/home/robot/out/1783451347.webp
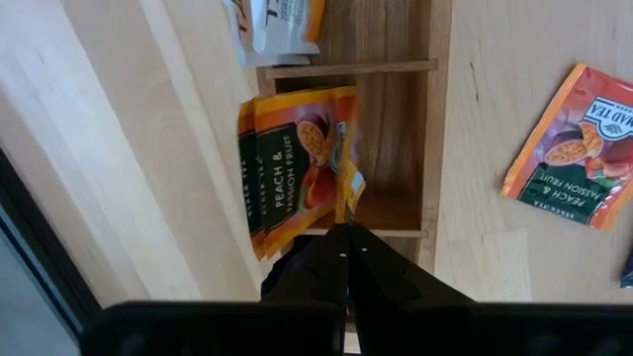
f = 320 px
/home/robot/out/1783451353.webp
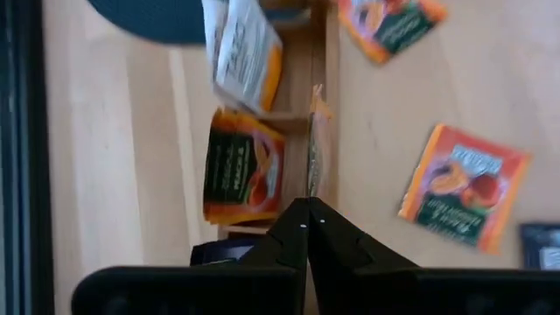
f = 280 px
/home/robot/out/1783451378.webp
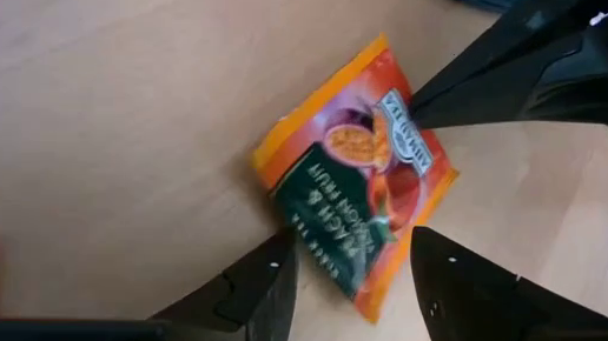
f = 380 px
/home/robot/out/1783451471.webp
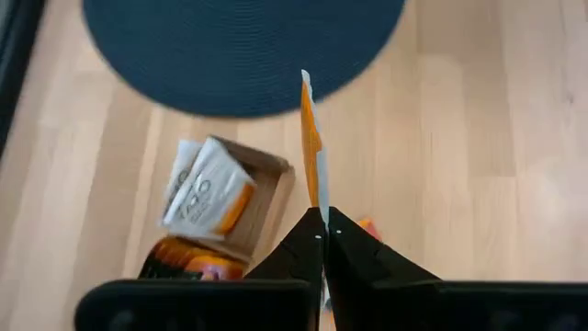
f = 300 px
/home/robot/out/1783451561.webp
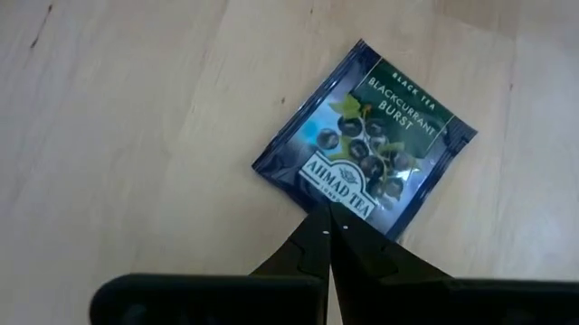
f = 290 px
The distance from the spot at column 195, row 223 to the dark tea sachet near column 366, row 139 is 7.6 centimetres.
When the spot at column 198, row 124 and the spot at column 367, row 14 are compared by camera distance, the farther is the spot at column 367, row 14.
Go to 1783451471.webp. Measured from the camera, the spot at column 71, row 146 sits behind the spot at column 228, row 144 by 6.3 centimetres.
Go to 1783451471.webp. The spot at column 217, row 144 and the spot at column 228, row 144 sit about 2.3 centimetres from each other.
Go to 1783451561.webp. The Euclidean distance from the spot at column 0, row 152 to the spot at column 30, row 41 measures 4.5 centimetres.
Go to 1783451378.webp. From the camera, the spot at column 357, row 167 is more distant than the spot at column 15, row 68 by 4.4 centimetres.
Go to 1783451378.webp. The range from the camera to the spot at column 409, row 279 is 13.9 centimetres.
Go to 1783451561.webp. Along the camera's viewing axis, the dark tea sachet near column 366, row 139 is 12.1 centimetres out.
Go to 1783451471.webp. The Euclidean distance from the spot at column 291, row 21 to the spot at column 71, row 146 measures 26.8 centimetres.
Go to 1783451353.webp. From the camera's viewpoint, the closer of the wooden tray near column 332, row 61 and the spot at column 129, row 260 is the wooden tray near column 332, row 61.
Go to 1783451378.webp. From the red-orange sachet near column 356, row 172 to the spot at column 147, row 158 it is 6.1 centimetres.
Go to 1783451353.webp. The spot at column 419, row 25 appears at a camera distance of 22.3 centimetres.
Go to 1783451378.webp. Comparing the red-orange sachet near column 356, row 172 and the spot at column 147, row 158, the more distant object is the red-orange sachet near column 356, row 172.
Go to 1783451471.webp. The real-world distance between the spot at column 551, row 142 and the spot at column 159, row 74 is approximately 41.0 centimetres.
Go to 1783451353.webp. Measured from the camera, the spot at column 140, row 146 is 26.6 centimetres away.
